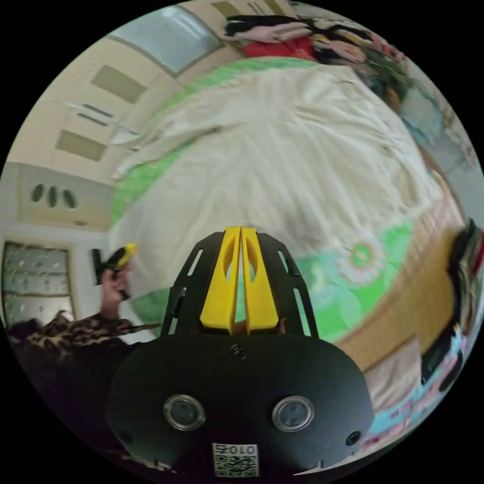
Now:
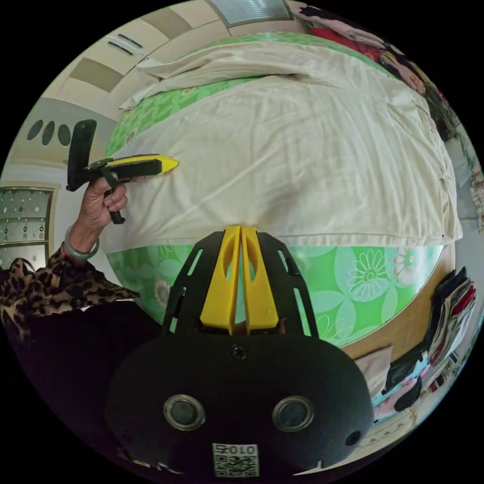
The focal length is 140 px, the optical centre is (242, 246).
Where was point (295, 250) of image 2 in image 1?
hidden
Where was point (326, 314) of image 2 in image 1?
hidden
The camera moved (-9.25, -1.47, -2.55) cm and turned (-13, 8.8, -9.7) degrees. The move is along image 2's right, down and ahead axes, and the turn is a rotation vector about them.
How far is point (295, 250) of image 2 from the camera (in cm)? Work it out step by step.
Match in image 1: hidden, so can't triangulate
Depth by eye ≈ 16.3 cm
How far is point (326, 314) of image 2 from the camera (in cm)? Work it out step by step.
Match in image 1: hidden, so can't triangulate
Depth by eye ≈ 15.4 cm
